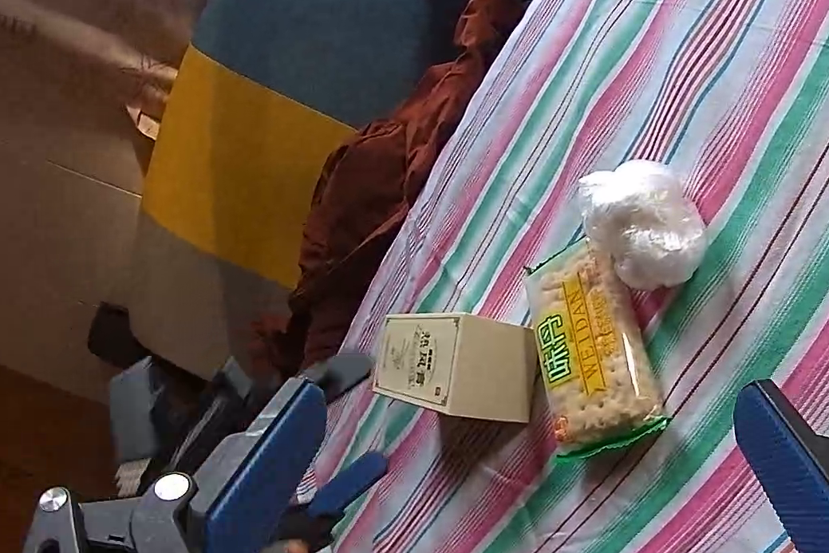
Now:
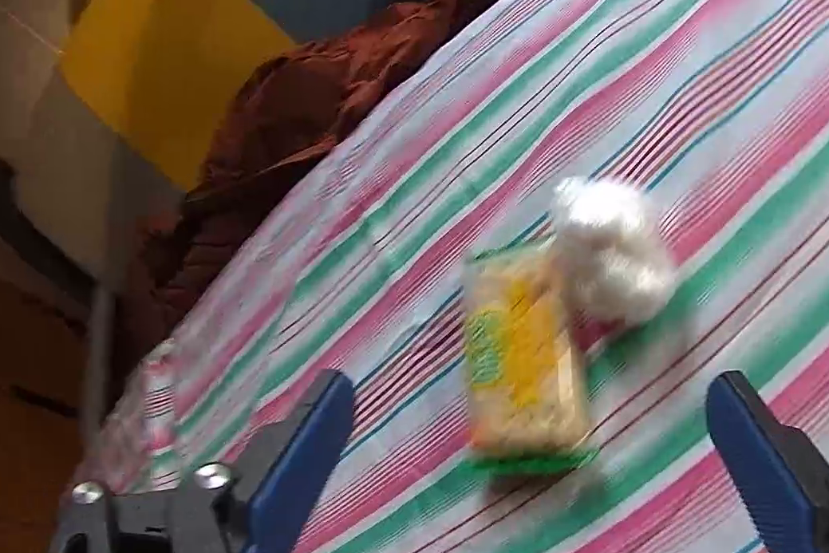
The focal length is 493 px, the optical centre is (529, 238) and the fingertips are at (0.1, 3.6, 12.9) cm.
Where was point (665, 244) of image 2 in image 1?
[693, 204]
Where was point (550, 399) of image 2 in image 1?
[615, 381]
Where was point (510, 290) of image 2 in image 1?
[565, 290]
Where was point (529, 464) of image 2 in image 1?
[611, 446]
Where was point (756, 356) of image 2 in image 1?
[798, 286]
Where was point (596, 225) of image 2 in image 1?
[617, 206]
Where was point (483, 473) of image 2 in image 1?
[575, 465]
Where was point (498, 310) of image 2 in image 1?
[558, 312]
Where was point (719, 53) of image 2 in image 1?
[701, 11]
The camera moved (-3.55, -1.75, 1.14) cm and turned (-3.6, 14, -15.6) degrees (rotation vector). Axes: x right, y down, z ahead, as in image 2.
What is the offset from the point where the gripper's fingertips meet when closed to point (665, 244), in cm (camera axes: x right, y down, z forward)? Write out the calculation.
Same point in image 1: (693, 204)
Lens distortion: small
With the camera's turn undone = (693, 204) rotated by (3.6, -14, 15.6) degrees = (576, 203)
Disparity in x = 576 - 665 = -89 px
Pixels from centre = 576 - 529 = 47 px
Depth = (focal length · move right - pixels from centre · move ahead) / disparity = (493 · (-3.55) - 47 · 1.14) / (-89) = (-1750.15 - 53.58) / (-89) = -1803.73 / (-89) = 20.3 cm
Right of the camera = (x - centre x) · depth / focal length = (665 - 529) · 20.3 / 493 = 5.6 cm
Down from the camera = (y - centre y) · depth / focal length = (244 - 238) · 20.3 / 493 = 0.2 cm
From the fingertips = (right, down, depth) - fingertips = (5.6, 0.2, 20.3) - (0.1, 3.6, 12.9) = (5.5, -3.4, 7.4) cm
Between the fingers? no
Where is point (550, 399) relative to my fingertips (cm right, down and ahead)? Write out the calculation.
Same point in image 1: (615, 381)
Lens distortion: small
With the camera's turn undone = (615, 381) rotated by (3.6, -14, 15.6) degrees = (458, 349)
Disparity in x = 458 - 550 = -92 px
Pixels from centre = 458 - 529 = -71 px
Depth = (focal length · move right - pixels from centre · move ahead) / disparity = (493 · (-3.55) - (-71) · 1.14) / (-92) = (-1750.15 - (-80.94)) / (-92) = -1669.21 / (-92) = 18.1 cm
Right of the camera ≈ 0.8 cm
Down from the camera ≈ 6.2 cm
From the fingertips = (right, down, depth) - fingertips = (0.8, 6.2, 18.1) - (0.1, 3.6, 12.9) = (0.7, 2.6, 5.2) cm
Between the fingers? no
